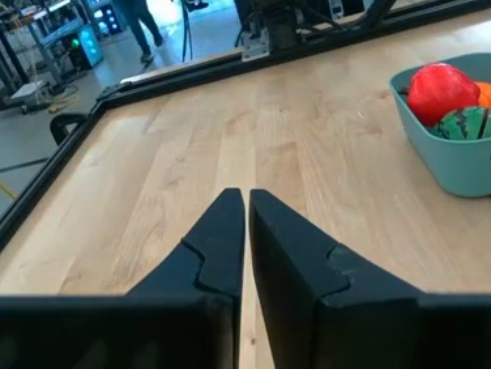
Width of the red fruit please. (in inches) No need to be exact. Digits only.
2
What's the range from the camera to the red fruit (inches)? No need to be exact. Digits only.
14
